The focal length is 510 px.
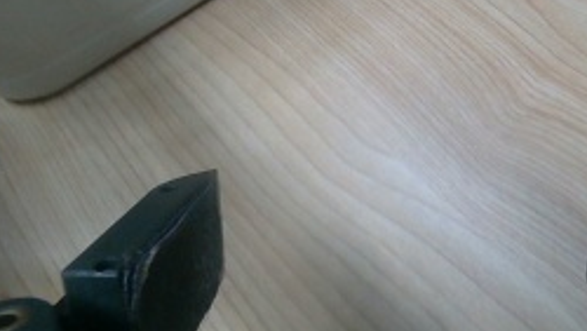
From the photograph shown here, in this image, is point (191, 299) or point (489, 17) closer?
point (191, 299)

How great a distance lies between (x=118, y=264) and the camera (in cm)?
6.4

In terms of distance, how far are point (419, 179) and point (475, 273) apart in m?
0.037

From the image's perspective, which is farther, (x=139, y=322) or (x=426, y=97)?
(x=426, y=97)

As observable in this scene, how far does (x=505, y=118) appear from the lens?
17.1cm

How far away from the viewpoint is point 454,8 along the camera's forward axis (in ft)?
0.669

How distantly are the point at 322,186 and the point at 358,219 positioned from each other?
1.8cm

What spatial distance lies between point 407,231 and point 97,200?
0.112 metres

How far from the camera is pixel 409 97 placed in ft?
0.607

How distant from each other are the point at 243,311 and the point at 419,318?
5.3 cm

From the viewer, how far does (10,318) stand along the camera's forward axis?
0.210 feet

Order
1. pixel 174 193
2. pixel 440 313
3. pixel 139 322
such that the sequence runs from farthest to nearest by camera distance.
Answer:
pixel 440 313
pixel 174 193
pixel 139 322

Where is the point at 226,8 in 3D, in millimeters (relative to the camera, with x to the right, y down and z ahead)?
(-29, -70, 235)

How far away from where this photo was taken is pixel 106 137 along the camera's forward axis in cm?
20.9

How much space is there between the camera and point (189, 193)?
84 millimetres

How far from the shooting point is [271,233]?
6.65 inches

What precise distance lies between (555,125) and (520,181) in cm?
2.6

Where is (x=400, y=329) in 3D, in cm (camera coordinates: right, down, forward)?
(3.1, 4.7, 14.2)

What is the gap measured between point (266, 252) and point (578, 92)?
0.121m

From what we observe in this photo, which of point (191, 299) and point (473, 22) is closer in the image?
point (191, 299)

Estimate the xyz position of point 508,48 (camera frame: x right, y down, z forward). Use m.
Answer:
(0.082, -0.045, 0.186)

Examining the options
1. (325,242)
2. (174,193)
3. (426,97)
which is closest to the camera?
(174,193)

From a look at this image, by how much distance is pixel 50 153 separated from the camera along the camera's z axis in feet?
0.691
